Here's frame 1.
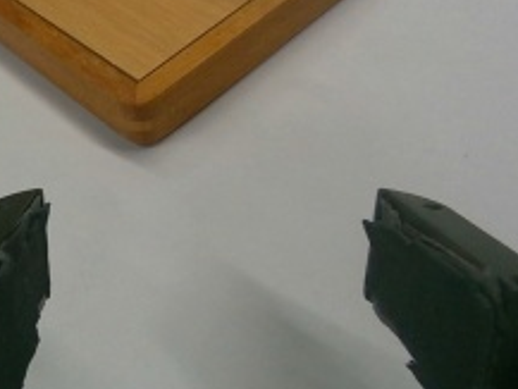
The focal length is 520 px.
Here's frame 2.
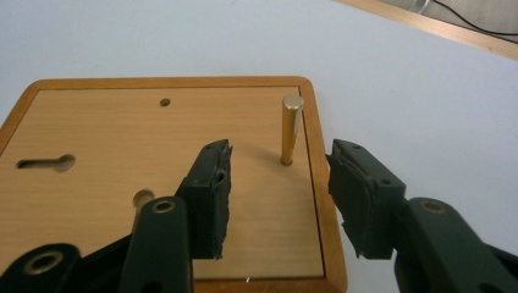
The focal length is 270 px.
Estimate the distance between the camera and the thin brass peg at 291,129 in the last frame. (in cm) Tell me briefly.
Maybe 10.9 centimeters.
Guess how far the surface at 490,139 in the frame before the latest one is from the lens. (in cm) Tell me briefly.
Somewhere near 16.9 centimeters.
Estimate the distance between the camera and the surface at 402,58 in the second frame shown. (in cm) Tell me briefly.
20.5 centimeters from the camera.
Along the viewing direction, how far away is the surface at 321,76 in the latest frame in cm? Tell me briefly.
Approximately 19.4 centimeters.
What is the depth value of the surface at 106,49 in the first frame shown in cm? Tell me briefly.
Approximately 16.1 centimeters.
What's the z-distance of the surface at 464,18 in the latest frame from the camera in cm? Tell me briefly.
138.8 centimeters.
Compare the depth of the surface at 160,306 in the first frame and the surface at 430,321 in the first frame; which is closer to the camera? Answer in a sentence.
The surface at 430,321 in the first frame is in front.
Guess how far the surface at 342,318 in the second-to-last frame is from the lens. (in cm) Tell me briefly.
Around 13.5 centimeters.
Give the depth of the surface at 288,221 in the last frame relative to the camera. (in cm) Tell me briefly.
About 11.7 centimeters.
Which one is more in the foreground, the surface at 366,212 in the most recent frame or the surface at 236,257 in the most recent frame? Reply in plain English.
Should be the surface at 366,212 in the most recent frame.
